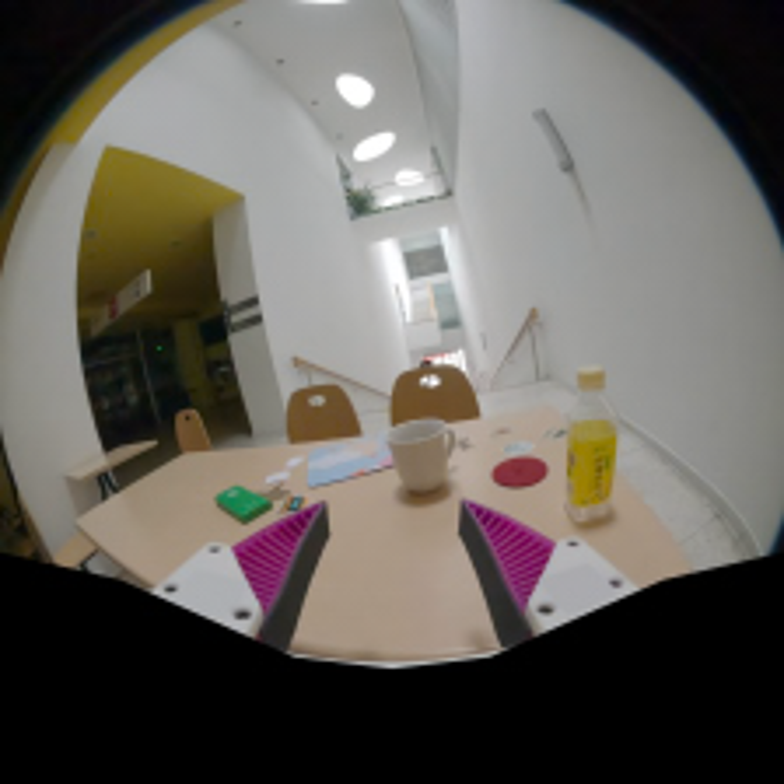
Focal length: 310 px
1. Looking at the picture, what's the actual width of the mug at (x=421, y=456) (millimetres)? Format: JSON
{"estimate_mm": 83}
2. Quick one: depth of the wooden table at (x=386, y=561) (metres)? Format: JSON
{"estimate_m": 0.31}
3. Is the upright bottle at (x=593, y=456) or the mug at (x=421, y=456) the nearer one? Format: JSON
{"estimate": "upright bottle"}
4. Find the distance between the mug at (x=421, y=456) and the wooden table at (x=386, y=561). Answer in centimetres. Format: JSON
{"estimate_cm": 16}
